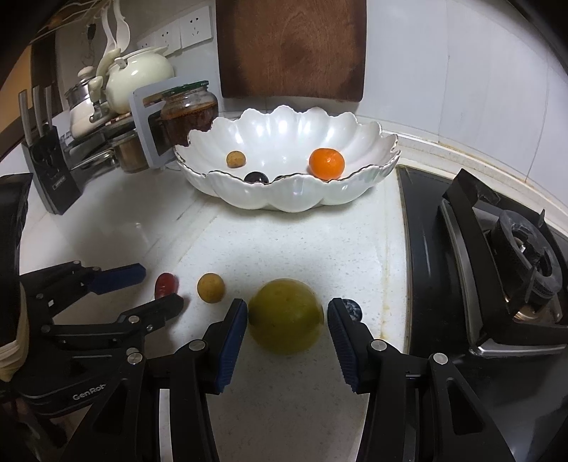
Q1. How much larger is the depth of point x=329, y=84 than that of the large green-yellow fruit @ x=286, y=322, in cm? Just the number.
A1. 17.2

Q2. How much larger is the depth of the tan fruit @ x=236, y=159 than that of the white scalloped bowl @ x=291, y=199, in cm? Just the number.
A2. 11.0

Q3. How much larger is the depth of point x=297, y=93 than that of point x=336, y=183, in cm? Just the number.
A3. 14.3

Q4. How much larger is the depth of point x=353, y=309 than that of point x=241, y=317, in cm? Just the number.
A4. 3.4

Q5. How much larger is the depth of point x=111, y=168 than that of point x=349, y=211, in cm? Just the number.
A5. 20.0

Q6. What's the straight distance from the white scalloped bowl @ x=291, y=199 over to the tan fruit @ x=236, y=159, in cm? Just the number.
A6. 15.7

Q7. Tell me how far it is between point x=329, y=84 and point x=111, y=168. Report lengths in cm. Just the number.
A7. 57.8

